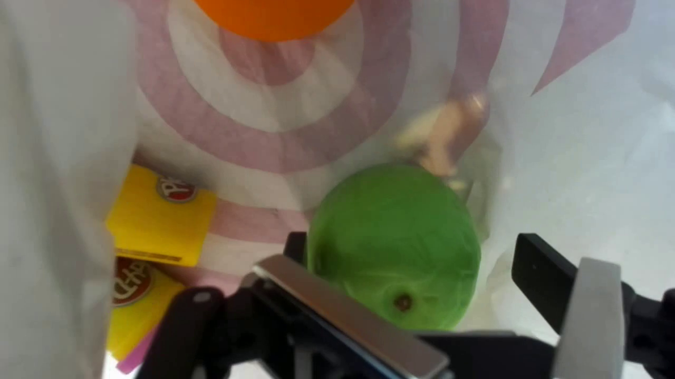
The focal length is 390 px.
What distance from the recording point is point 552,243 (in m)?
0.205

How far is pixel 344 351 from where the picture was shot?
0.081 m

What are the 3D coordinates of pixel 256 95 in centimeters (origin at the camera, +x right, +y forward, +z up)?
(-3.7, 17.3, 4.3)

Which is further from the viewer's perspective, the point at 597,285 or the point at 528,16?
the point at 528,16

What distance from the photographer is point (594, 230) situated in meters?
0.205

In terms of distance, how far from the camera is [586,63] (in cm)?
16.7

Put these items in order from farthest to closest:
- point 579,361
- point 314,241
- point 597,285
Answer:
1. point 314,241
2. point 597,285
3. point 579,361

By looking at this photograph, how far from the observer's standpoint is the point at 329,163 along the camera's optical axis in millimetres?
188

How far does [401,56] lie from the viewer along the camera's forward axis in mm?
169

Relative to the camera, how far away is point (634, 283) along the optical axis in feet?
0.744

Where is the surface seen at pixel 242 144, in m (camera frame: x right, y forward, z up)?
(-0.046, 0.184, 0.023)

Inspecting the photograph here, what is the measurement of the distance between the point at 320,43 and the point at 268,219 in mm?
90

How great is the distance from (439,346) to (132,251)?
134mm

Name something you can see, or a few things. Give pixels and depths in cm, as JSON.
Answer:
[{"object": "round green fruit", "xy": [396, 237], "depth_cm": 14.0}]

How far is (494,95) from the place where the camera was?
178 mm

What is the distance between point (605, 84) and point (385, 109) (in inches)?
3.81

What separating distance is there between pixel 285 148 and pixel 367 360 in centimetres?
12.5

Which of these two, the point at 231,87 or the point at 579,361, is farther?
the point at 231,87
